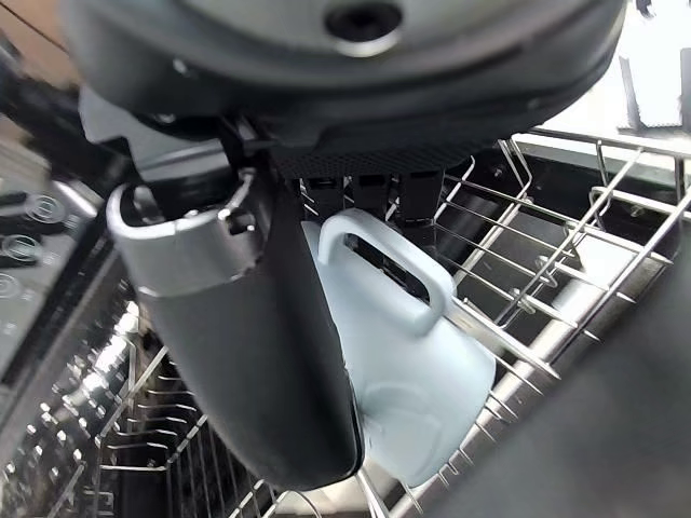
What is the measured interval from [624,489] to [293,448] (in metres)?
0.20

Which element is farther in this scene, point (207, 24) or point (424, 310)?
point (424, 310)

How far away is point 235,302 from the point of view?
0.199 ft

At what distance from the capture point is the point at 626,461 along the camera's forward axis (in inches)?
6.69

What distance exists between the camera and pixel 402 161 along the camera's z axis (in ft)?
0.27

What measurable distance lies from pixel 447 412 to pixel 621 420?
0.408 feet

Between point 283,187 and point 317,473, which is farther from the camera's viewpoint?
point 317,473

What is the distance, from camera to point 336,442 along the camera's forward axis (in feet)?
0.29

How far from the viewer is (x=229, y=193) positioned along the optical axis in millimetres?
57

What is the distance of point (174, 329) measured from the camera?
0.06m

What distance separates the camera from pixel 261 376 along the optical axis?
0.07m

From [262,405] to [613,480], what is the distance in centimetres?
20.8

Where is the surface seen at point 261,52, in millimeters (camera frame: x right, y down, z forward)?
(-12, -32, 49)

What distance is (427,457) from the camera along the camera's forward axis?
132 millimetres

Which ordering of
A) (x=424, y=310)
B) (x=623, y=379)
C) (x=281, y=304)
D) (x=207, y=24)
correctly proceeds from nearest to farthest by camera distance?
(x=207, y=24) < (x=281, y=304) < (x=424, y=310) < (x=623, y=379)

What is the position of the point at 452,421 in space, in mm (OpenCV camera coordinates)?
(44, 60, 129)

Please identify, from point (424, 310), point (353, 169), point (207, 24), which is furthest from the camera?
point (424, 310)

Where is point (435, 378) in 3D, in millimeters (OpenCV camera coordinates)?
(38, 44, 132)

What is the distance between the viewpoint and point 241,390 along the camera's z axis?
0.227ft

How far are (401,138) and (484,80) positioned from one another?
0.060 feet

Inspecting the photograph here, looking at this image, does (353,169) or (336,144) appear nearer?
(336,144)

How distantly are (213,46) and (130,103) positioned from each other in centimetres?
1.7

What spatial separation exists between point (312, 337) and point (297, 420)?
2.1 cm
